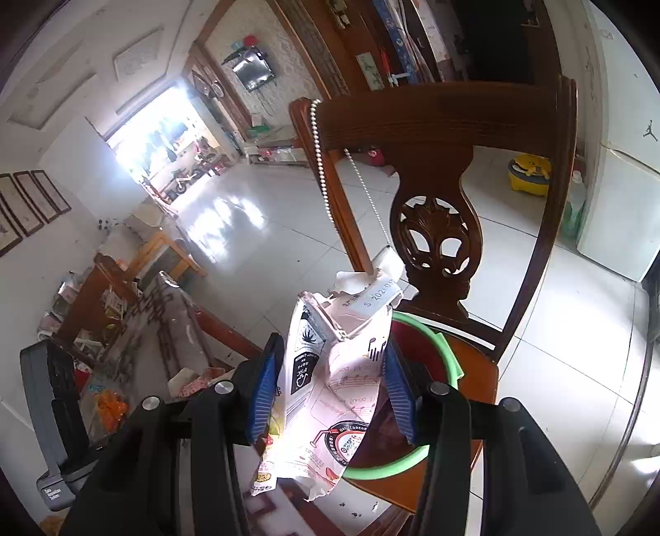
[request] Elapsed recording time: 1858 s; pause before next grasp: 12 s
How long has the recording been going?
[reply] The recording has been going for 1858 s.
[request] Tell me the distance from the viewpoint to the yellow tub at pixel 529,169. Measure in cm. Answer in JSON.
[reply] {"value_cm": 105.6}
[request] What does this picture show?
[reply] A wide-angle view of a home with a glossy white floor, where black gripper jaws with blue pads hold a crumpled wrapper over a green-rimmed container on a wooden seat.
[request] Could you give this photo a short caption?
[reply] A gripper holds a crumpled printed packet in front of a carved wooden chair in a white-tiled room.
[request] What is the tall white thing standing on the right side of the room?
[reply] A fridge
